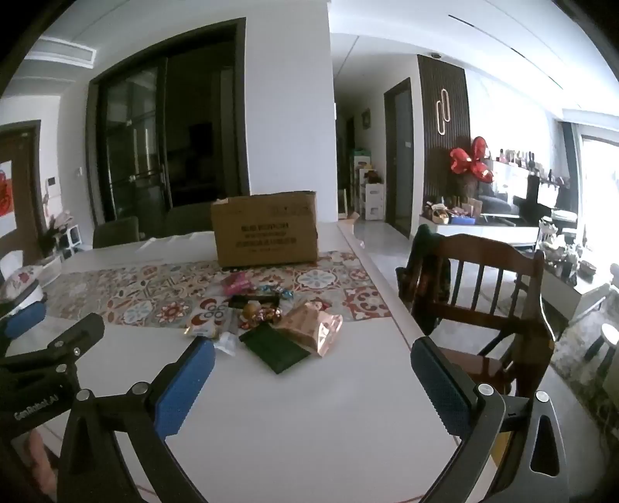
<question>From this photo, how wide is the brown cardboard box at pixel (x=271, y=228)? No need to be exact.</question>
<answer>Approximately 15 centimeters.</answer>
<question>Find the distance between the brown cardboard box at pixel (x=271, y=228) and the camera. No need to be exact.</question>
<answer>Approximately 50 centimeters.</answer>
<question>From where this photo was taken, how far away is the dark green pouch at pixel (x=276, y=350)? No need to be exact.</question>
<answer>Approximately 29 centimeters.</answer>
